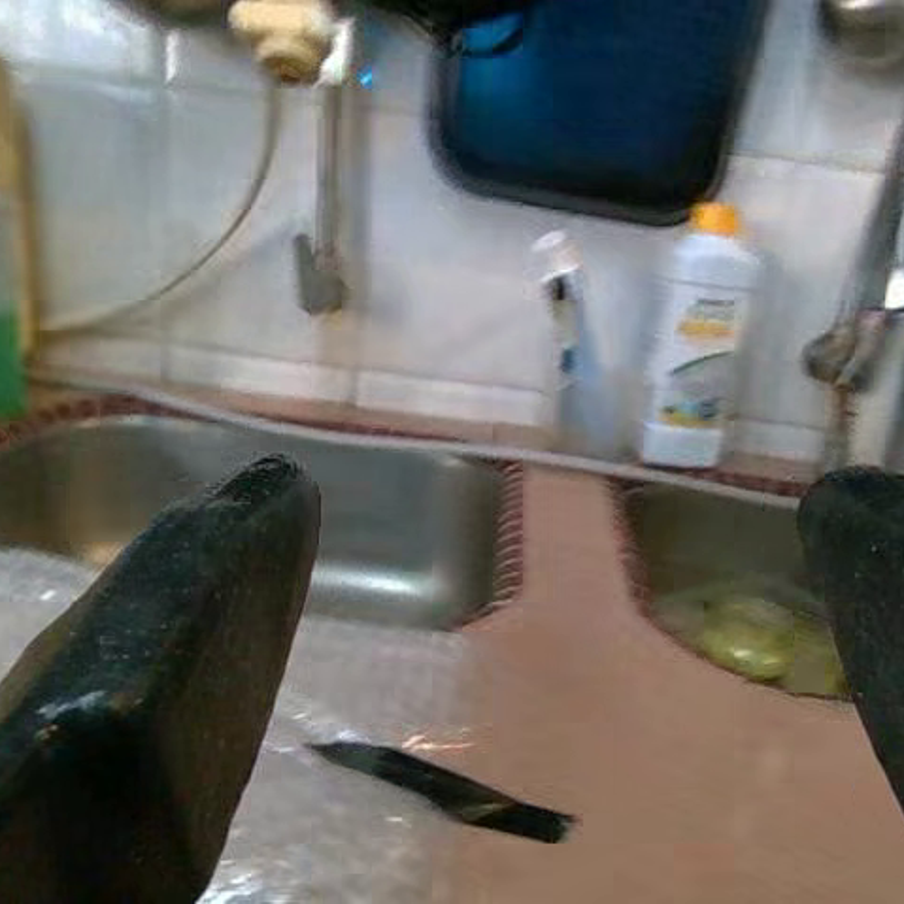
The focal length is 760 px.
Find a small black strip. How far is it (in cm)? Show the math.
Pixel: (438, 793)
Endpoints: (320, 741), (564, 838)
Size in pixels = √((564 - 320)² + (838 - 741)²) = 263 px
Physical size ≈ 9.1 cm
Distance from the camera = focal length · physical size / size in pixels = 760 · 9.1 / 263 = 26.3 cm
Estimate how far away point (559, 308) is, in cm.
60.0
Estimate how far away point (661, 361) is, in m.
0.65
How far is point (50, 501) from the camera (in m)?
0.63
